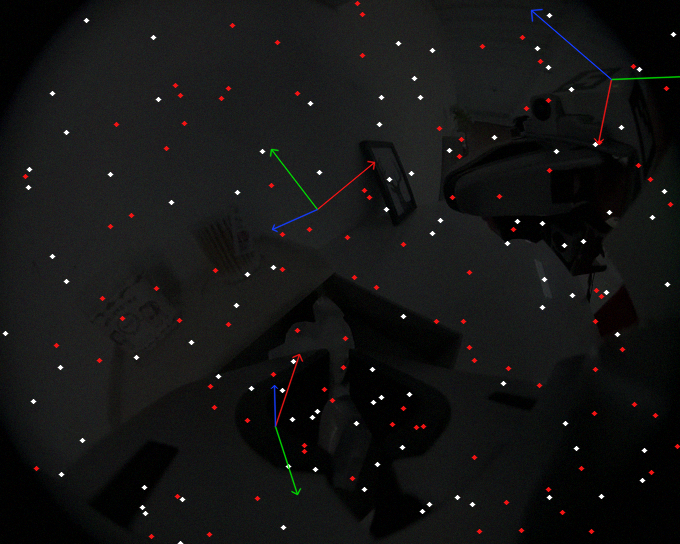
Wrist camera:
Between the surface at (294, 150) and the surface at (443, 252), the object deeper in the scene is the surface at (443, 252).
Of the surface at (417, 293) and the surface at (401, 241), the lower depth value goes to the surface at (417, 293).
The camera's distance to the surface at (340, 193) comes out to 308 mm.
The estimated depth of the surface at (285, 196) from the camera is 227 mm.
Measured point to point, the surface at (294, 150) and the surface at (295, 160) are 17 mm apart.
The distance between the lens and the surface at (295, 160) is 216 mm.
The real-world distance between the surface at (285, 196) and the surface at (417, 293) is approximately 240 mm.
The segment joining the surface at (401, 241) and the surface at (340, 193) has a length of 156 mm.
